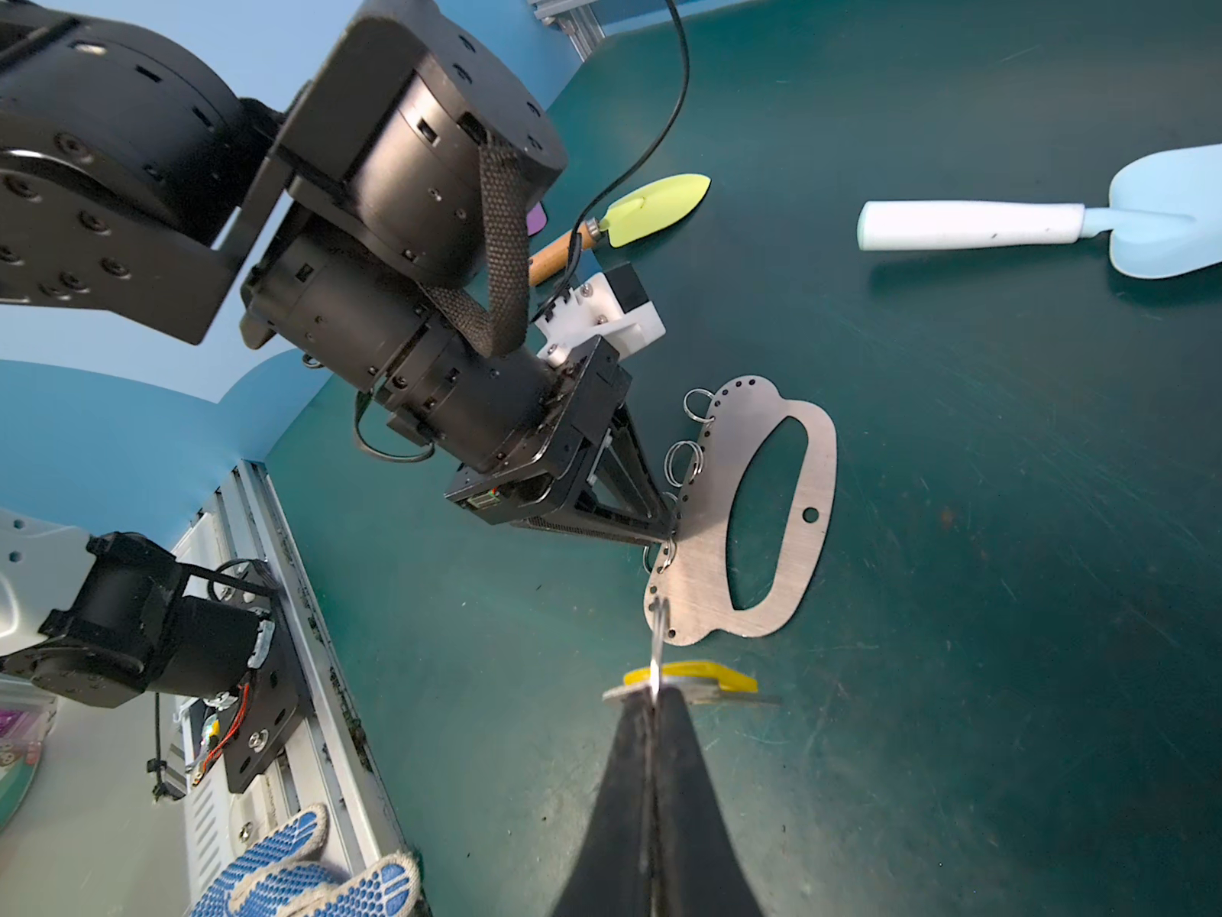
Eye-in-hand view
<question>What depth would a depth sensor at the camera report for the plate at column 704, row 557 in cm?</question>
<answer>27.4 cm</answer>
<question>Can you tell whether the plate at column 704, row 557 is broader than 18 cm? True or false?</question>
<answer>false</answer>
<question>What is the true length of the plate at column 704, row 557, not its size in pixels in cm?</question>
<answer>12.4 cm</answer>
